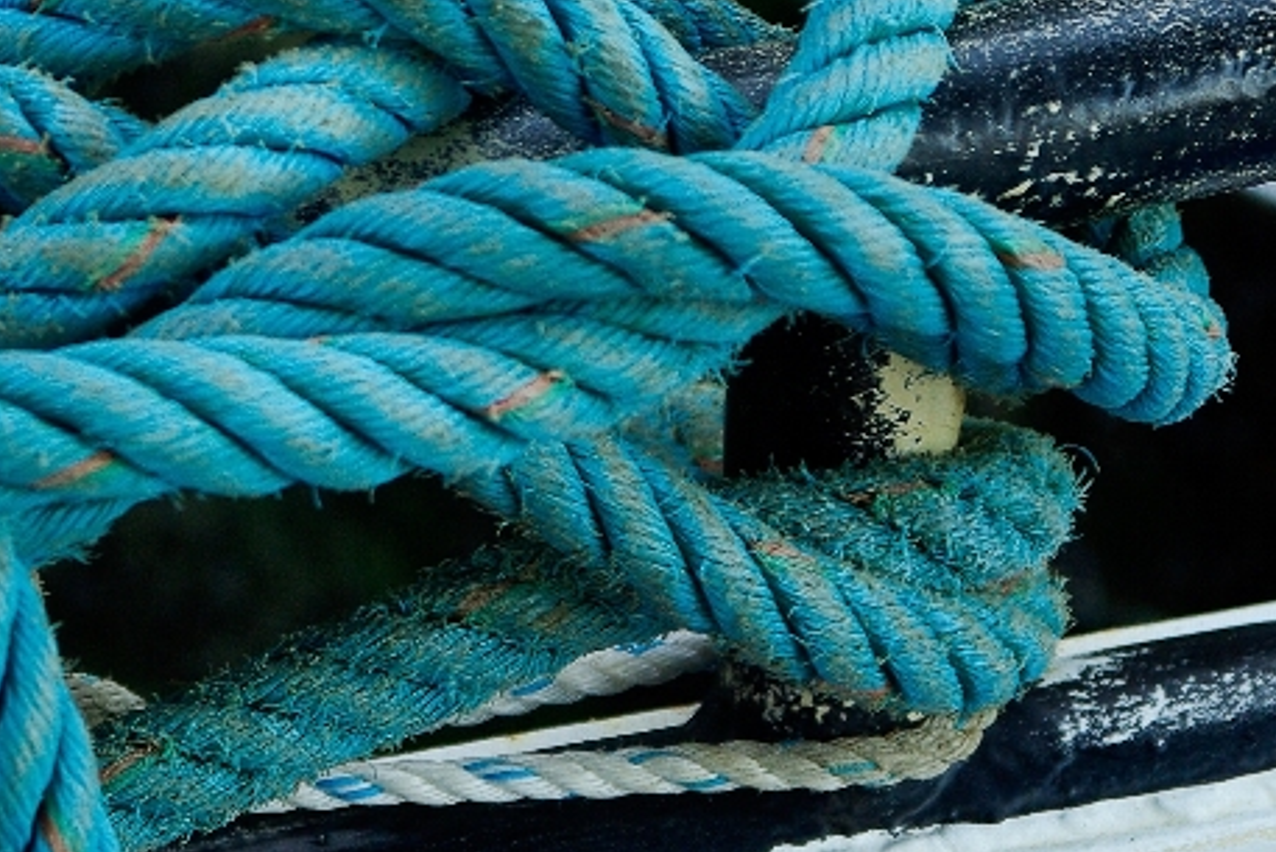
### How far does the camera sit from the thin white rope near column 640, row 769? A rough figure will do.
51 centimeters

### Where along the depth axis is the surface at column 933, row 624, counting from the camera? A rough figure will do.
48 centimeters

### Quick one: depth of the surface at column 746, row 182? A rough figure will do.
42 centimeters

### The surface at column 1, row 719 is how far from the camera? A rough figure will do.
41 centimeters

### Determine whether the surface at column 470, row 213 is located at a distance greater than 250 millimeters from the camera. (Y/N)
Y

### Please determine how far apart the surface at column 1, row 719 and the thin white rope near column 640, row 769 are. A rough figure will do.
15 centimeters

